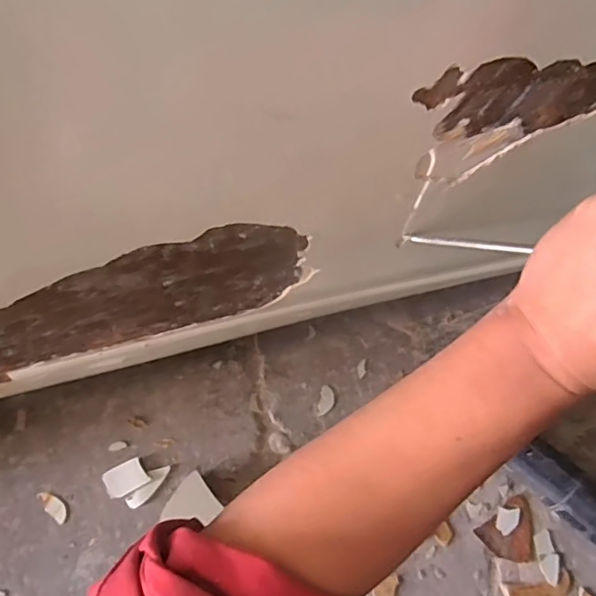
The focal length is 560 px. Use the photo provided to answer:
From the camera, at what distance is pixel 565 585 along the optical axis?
2.094 ft

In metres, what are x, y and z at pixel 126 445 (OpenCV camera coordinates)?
(-0.212, 0.181, 0.688)

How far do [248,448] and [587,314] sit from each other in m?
0.514

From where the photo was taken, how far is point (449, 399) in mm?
262

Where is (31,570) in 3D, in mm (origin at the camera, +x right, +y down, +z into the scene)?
(-302, 308, 630)

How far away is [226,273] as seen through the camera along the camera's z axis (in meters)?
0.352

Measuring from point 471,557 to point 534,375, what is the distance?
0.478m

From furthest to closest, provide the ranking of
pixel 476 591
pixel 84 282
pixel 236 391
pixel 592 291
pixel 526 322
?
1. pixel 236 391
2. pixel 476 591
3. pixel 84 282
4. pixel 526 322
5. pixel 592 291

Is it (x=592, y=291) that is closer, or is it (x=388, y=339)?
(x=592, y=291)

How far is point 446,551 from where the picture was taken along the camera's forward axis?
64.3 centimetres

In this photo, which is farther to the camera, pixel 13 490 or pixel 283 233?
pixel 13 490

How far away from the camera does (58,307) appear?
32.5 cm

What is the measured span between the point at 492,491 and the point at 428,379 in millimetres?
486

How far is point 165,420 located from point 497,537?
1.360 ft

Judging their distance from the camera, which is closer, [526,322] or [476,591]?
[526,322]

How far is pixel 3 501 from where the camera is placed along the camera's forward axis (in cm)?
66.6

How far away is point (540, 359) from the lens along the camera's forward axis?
10.08 inches

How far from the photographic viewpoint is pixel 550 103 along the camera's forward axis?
0.851 ft

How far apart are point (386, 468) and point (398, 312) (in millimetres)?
512

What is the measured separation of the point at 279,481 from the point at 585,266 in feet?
0.537

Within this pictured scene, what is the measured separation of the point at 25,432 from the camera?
69.4 cm

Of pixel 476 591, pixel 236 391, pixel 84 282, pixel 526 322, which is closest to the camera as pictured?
pixel 526 322

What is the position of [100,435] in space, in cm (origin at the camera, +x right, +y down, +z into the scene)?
(-24.5, 17.1, 69.3)
